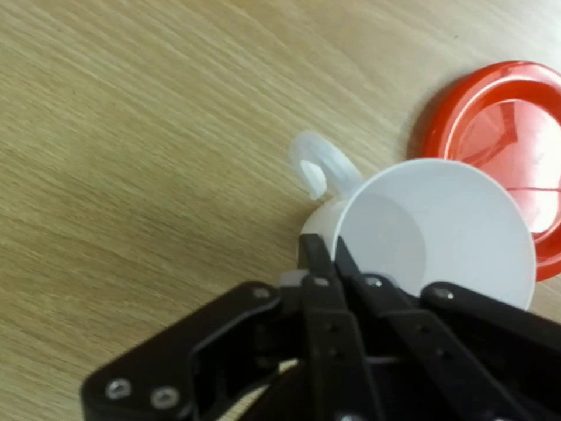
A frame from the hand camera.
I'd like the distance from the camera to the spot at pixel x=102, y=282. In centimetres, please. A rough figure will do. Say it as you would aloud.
Twenty centimetres.
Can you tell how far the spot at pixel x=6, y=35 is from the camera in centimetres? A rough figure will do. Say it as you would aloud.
Nineteen centimetres.
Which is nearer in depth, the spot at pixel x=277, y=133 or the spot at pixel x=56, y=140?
The spot at pixel x=56, y=140.
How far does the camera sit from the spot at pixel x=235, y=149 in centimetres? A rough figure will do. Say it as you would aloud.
Twenty-two centimetres.
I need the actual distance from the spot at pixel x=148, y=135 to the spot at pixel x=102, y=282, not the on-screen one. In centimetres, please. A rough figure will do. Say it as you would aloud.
Seven centimetres.
